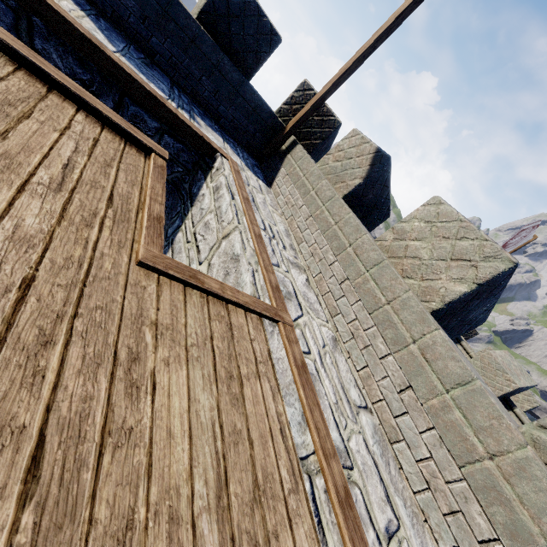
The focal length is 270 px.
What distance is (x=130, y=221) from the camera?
72.2 inches

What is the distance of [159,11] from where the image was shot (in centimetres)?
447

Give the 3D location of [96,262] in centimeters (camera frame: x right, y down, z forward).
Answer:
(-93, -6, 143)

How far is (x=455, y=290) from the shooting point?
305 centimetres

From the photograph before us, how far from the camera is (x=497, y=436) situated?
7.21 ft

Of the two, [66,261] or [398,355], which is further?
[398,355]

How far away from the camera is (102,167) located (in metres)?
1.96

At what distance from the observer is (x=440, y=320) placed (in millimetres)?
3326

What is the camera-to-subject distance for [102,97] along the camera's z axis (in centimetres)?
393

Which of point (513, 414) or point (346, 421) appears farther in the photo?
point (513, 414)

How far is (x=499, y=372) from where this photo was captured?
9.42 metres

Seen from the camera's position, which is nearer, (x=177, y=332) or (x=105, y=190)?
(x=177, y=332)

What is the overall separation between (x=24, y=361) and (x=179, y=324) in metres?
0.73

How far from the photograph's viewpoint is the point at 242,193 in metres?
4.02

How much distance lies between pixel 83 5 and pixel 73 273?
5.00 m

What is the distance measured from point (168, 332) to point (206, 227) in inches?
98.2

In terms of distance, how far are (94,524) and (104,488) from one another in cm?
9

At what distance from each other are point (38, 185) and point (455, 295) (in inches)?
146

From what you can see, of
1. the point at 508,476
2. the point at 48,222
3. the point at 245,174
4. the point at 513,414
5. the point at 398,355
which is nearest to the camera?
the point at 48,222

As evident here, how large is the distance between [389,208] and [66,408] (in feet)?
17.9

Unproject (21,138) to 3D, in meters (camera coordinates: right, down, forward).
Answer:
(-1.44, -0.77, 1.57)

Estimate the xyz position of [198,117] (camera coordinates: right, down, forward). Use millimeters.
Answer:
(-1371, -2860, 5016)

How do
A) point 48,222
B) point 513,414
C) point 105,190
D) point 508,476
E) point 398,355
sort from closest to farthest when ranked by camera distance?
point 48,222 < point 105,190 < point 508,476 < point 398,355 < point 513,414
